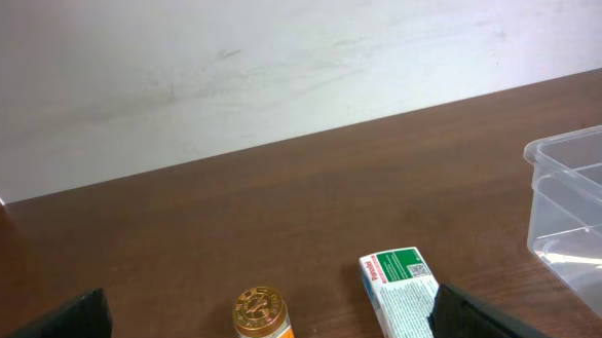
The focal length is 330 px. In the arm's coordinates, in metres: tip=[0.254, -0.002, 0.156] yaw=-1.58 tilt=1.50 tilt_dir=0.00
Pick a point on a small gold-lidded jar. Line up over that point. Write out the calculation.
Small gold-lidded jar: at (260, 316)
Where the gripper would land: below the picture
Offset right in the picture ≈ -0.035 m
Offset up in the picture ≈ 0.092 m
Picture right, in the arm's axes = (cos(yaw), sin(yaw)) = (cos(-1.58), sin(-1.58)) = (-0.009, -1.000)
Picture up, in the arm's axes = (-sin(yaw), cos(yaw)) = (1.000, -0.009)
Move = offset right * picture right + offset up * picture up = -0.035 * (-0.009, -1.000) + 0.092 * (1.000, -0.009) = (0.092, 0.034) m
Goal = tip + move = (0.254, -0.002) + (0.092, 0.034) = (0.346, 0.032) m
Length of the move = sqrt(0.092^2 + 0.034^2) = 0.098 m
Lined up already (within 0.02 m)? 0.098 >= 0.02, so no
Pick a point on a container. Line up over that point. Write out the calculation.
Container: at (564, 155)
Where the gripper would land: below the picture
Offset right in the picture ≈ 0.215 m
Offset up in the picture ≈ 0.169 m
Picture right, in the arm's axes = (cos(yaw), sin(yaw)) = (cos(-1.58), sin(-1.58)) = (-0.009, -1.000)
Picture up, in the arm's axes = (-sin(yaw), cos(yaw)) = (1.000, -0.009)
Move = offset right * picture right + offset up * picture up = 0.215 * (-0.009, -1.000) + 0.169 * (1.000, -0.009) = (0.167, -0.217) m
Goal = tip + move = (0.254, -0.002) + (0.167, -0.217) = (0.421, -0.219) m
Length of the move = sqrt(0.167^2 + (-0.217)^2) = 0.274 m
Lined up already (within 0.02 m)? 0.274 >= 0.02, so no
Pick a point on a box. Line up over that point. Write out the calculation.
Box: at (400, 282)
Where the gripper would land: below the picture
Offset right in the picture ≈ 0.072 m
Offset up in the picture ≈ 0.125 m
Picture right, in the arm's axes = (cos(yaw), sin(yaw)) = (cos(-1.58), sin(-1.58)) = (-0.009, -1.000)
Picture up, in the arm's axes = (-sin(yaw), cos(yaw)) = (1.000, -0.009)
Move = offset right * picture right + offset up * picture up = 0.072 * (-0.009, -1.000) + 0.125 * (1.000, -0.009) = (0.124, -0.073) m
Goal = tip + move = (0.254, -0.002) + (0.124, -0.073) = (0.378, -0.075) m
Length of the move = sqrt(0.124^2 + (-0.073)^2) = 0.144 m
Lined up already (within 0.02 m)? 0.144 >= 0.02, so no
